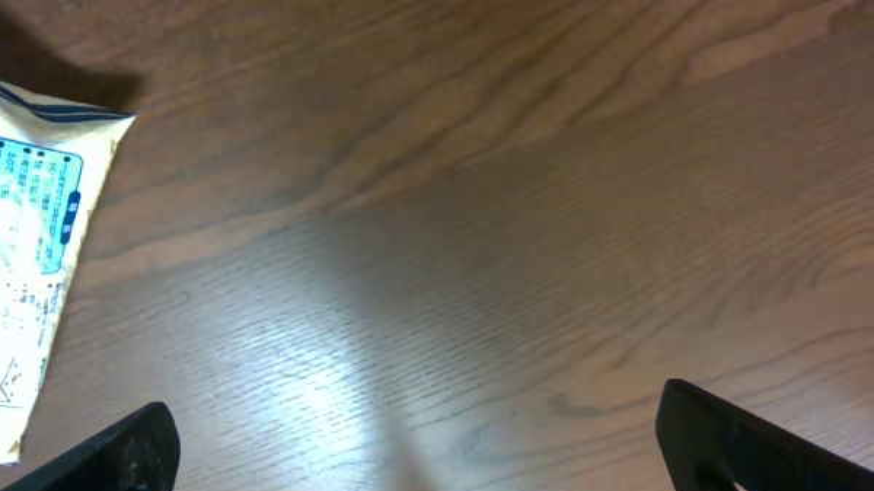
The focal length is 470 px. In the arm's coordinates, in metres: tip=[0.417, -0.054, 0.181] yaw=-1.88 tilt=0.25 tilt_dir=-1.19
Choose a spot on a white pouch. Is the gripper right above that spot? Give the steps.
White pouch: pixel (26, 140)
Spot straight below the gripper: (343, 235)
Offset right in the picture: about -0.133 m
Offset up in the picture: about 0.054 m
Picture right, in the arm's axes = (cos(yaw), sin(yaw)) = (cos(-1.88), sin(-1.88)) = (-0.304, -0.953)
Picture up, in the arm's axes = (-sin(yaw), cos(yaw)) = (0.953, -0.304)
Move = offset right * picture right + offset up * picture up = -0.133 * (-0.304, -0.953) + 0.054 * (0.953, -0.304) = (0.092, 0.110) m
Goal = tip + move = (0.417, -0.054) + (0.092, 0.110) = (0.509, 0.056) m
Distance to move = sqrt(0.092^2 + 0.110^2) = 0.143 m
Lined up (within 0.02 m)? 0.143 >= 0.02, so no
